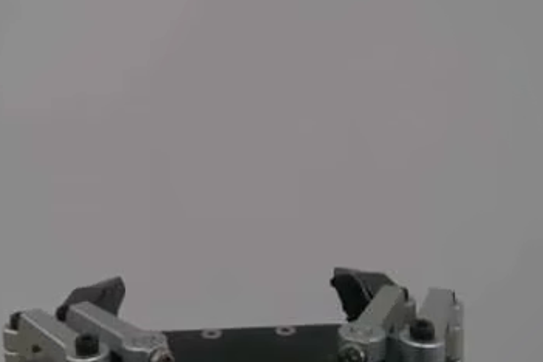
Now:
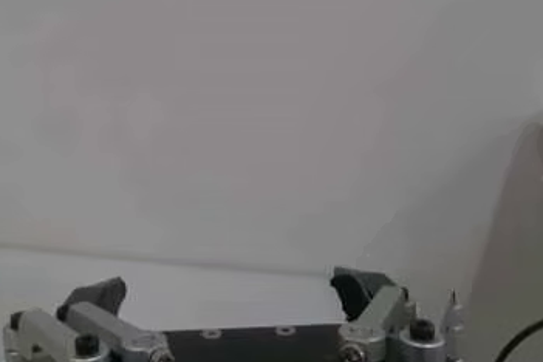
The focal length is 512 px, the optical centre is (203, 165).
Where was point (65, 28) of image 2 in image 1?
[132, 263]
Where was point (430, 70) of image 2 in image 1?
out of view
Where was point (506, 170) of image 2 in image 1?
out of view
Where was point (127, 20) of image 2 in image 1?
[201, 260]
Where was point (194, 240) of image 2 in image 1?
out of view
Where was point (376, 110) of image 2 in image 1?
out of view
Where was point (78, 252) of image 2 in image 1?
out of view
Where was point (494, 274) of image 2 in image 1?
out of view
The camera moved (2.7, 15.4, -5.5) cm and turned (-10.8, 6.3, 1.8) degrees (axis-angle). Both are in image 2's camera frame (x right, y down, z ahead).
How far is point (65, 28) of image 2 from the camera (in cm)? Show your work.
In image 1: (132, 263)
Lens distortion: small
Corrected for the turn = (132, 263) rotated by (10.8, -6.3, -1.8) degrees = (77, 169)
Disparity in y = 169 - 28 = 141 px
Pixels from centre = 169 - 165 = 4 px
Depth = (focal length * move down - pixels from centre * move ahead) / disparity = (512 * 15.4 - 4 * (-5.5)) / 141 = (7884.8 - (-22)) / 141 = 7906.8 / 141 = 56.1 cm
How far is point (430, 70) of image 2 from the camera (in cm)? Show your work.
In image 1: out of view, so can't triangulate
Estimated depth ≈ 53.6 cm
